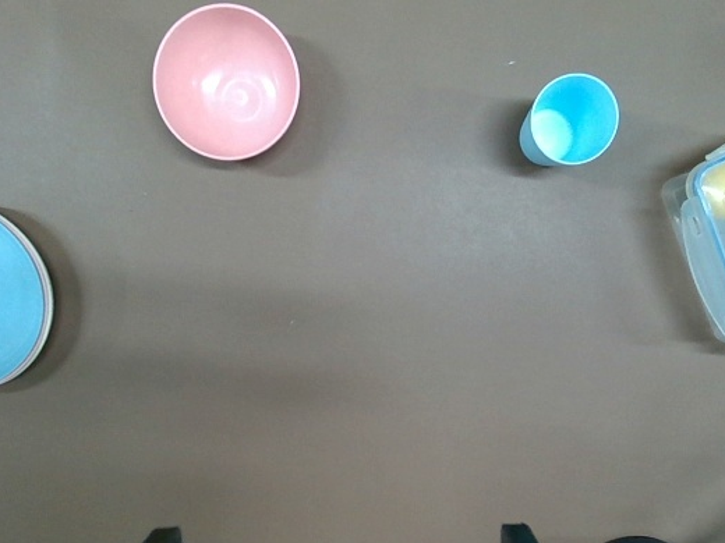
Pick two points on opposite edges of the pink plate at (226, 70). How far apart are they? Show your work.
True size ≈ 13.1 cm
Opposite edges: (154, 82), (299, 82)
Size in the image = 299 − 154 = 145 px
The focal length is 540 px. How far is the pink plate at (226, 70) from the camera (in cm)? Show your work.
Depth = focal length × true size ÷ size in the image = 540 × 13.1 ÷ 145 = 48.8 cm
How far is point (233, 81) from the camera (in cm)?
52.4
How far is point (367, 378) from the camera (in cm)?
58.5
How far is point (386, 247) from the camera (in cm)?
56.3
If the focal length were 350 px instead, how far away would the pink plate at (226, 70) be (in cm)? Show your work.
Depth = focal length × true size ÷ size in the image = 350 × 13.1 ÷ 145 = 31.6 cm
